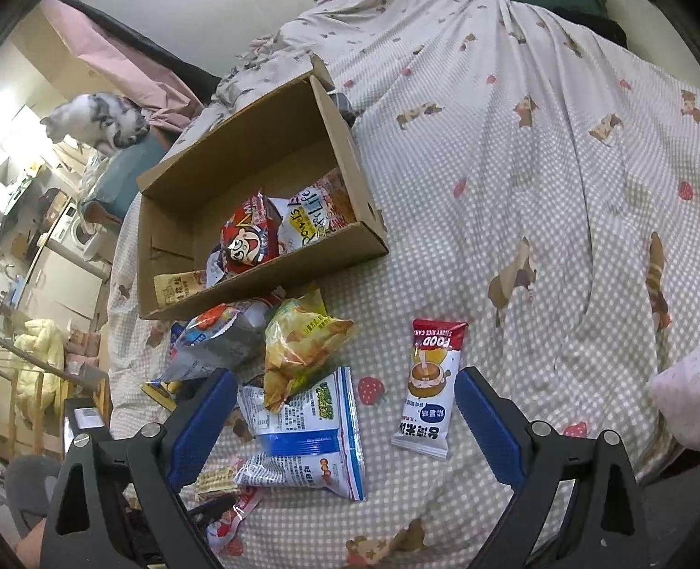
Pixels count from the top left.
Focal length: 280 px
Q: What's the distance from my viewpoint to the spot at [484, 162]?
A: ~25.2 cm
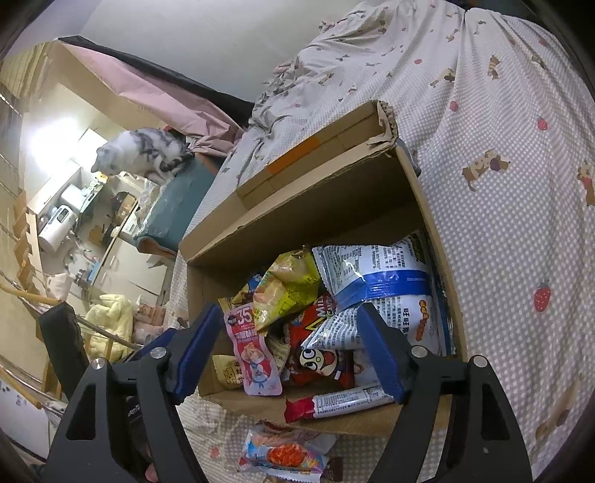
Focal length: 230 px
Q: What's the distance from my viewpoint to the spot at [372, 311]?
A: ~10.1 cm
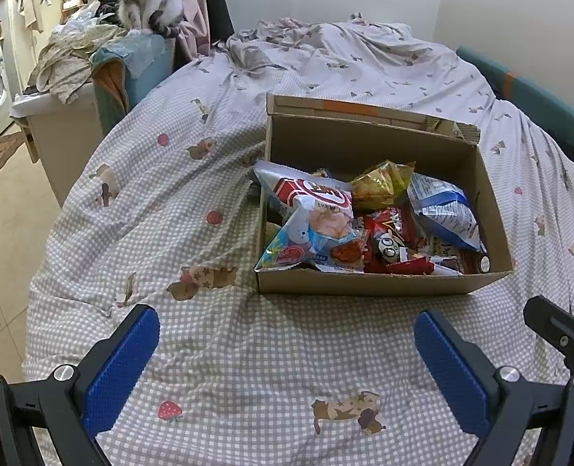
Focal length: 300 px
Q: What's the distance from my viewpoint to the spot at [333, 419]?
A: ~22.9 cm
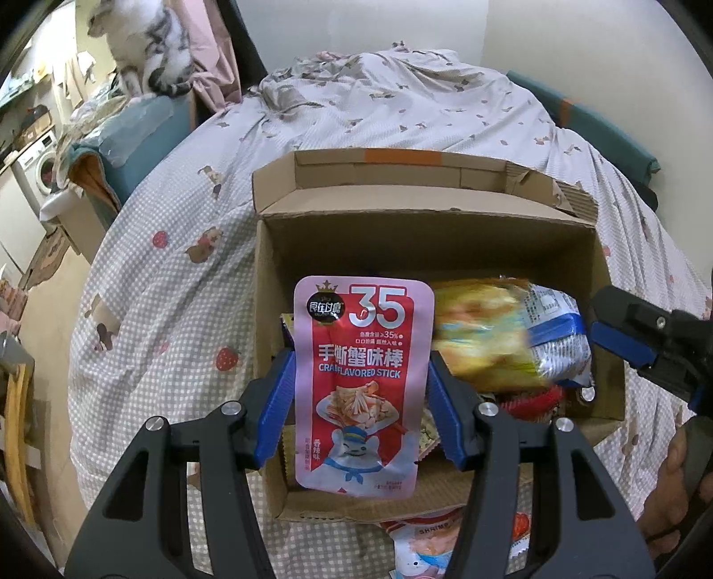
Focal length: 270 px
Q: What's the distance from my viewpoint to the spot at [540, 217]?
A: ~17.0 cm
